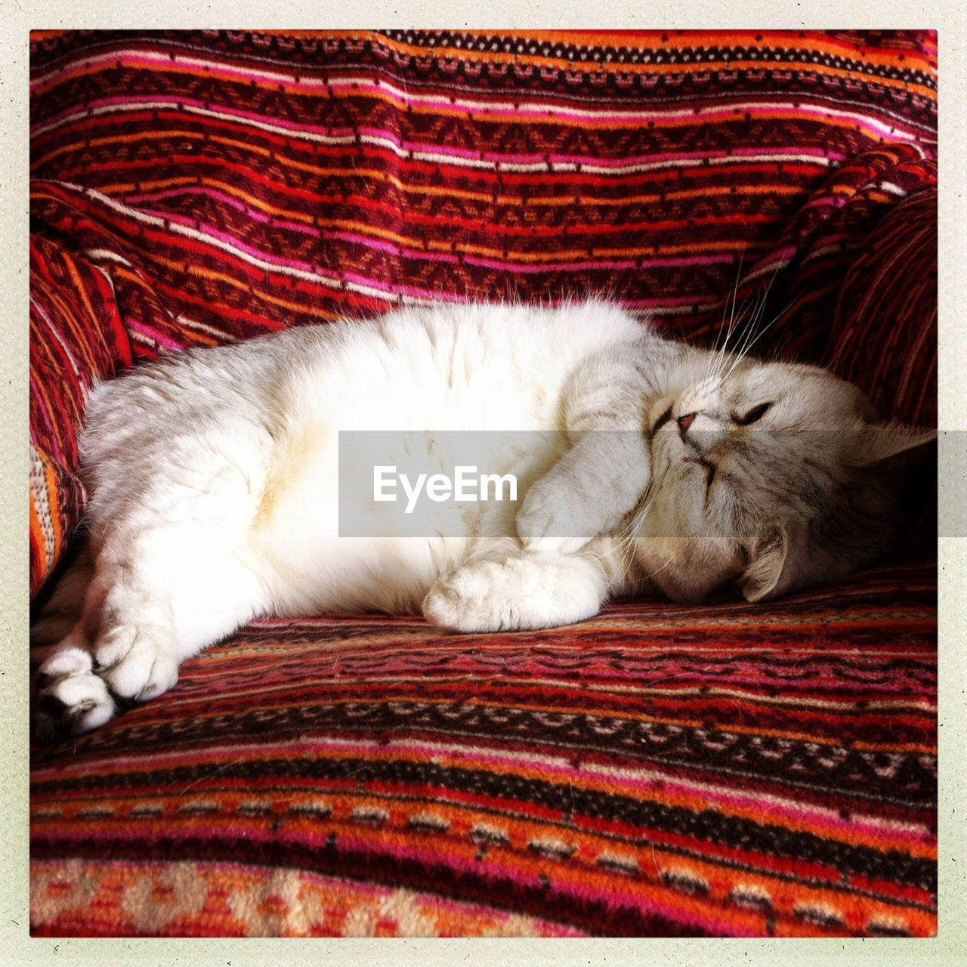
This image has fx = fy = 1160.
Operator: Do you know how wide the white cat seen at (532, 566) is? Answer in a sentence.
Robot: From the image, the width of the white cat seen at (532, 566) is estimated at 17.6 cm.
Operator: The white cat seen at (532, 566) length? Answer in a sentence.
Robot: In the real world, the longest dimension of the white cat seen at (532, 566) is about 46.0 cm.
Operator: the depth at the white cat seen at (532, 566)? Answer in a sentence.
Robot: The depth at the white cat seen at (532, 566) is 60.0 cm.
